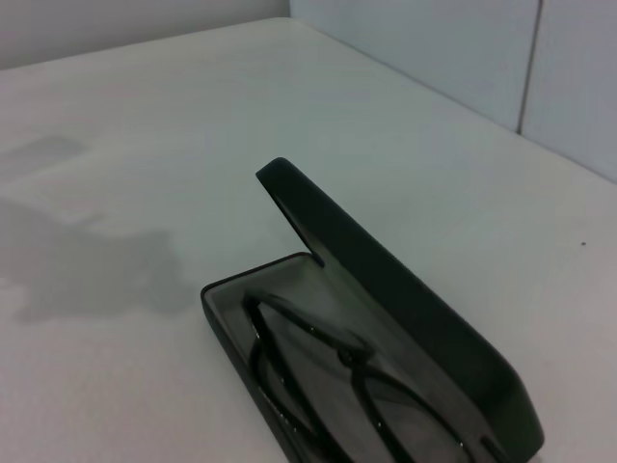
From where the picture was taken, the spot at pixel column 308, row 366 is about 26.5 cm away.
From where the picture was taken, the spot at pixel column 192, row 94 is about 52.3 cm away.
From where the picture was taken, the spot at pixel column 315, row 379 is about 25.9 cm away.
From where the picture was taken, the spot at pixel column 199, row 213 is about 37.1 cm away.
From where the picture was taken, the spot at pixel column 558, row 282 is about 31.8 cm away.
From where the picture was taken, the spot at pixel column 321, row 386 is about 25.6 cm away.
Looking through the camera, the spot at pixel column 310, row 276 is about 31.4 cm away.
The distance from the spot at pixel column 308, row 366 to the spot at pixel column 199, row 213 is 14.7 cm.
